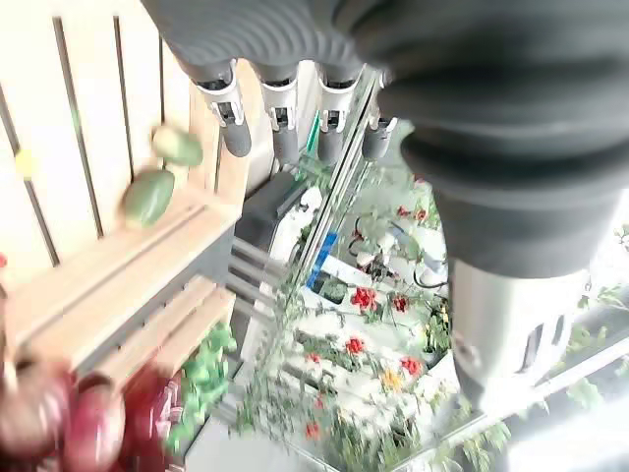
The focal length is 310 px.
Prompt: Give me the depth of the point at x=224, y=89.
Response: 13.0 cm.

Prompt: What distance is the point at x=194, y=21 from the camera at?
Response: 7.4 cm.

Prompt: What's the distance to the point at x=475, y=393 from the camera position?
Response: 11.7 cm.

Prompt: distance camera the point at x=204, y=50
Response: 8.4 cm.

Prompt: Measure the point at x=586, y=145 to the point at x=438, y=188, straight line.
Response: 2.6 cm.

Prompt: is the camera less than 10 cm away from the point at x=586, y=145
True or false?
Response: True.

Prompt: Can you tell how far the point at x=438, y=188 is from the camera?
Response: 7.0 cm.

